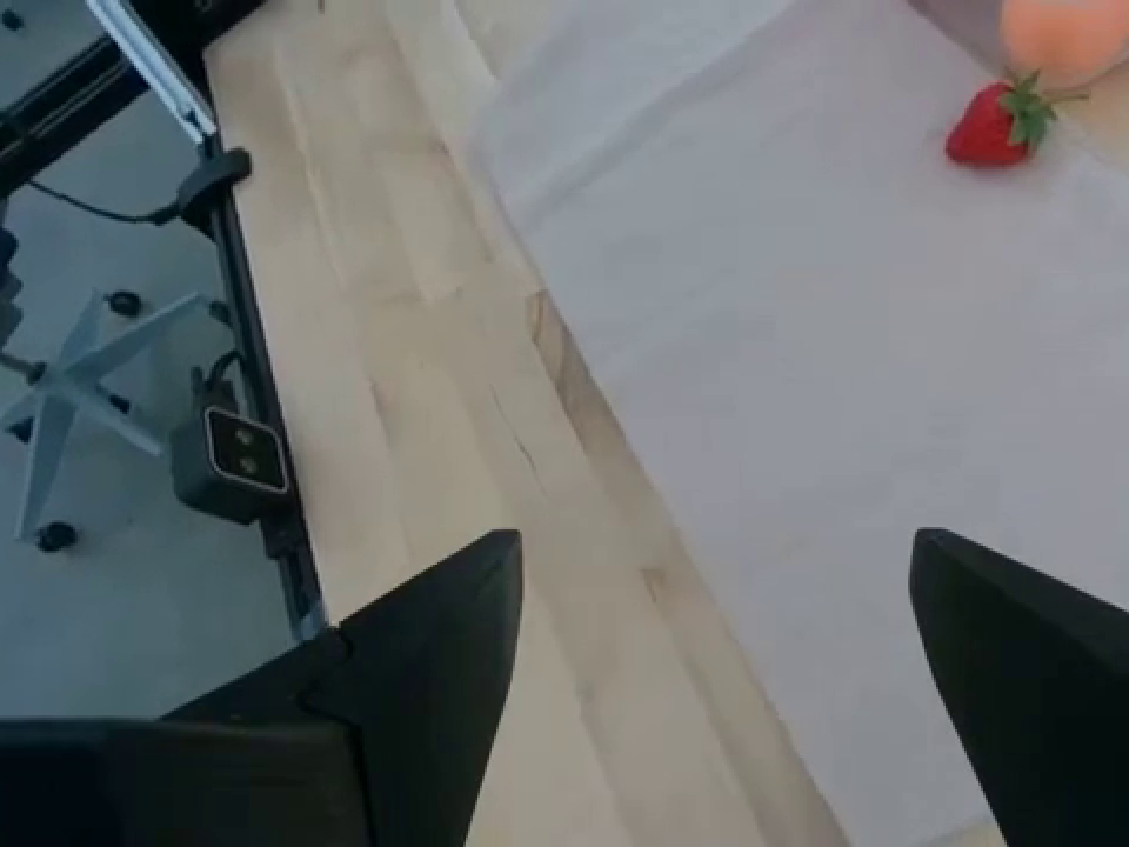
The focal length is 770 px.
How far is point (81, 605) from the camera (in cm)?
168.2
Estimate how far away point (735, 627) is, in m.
0.298
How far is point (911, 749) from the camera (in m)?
0.262
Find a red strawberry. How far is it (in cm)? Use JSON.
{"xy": [1000, 130], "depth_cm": 31.6}
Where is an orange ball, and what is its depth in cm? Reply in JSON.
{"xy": [1069, 36], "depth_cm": 30.3}
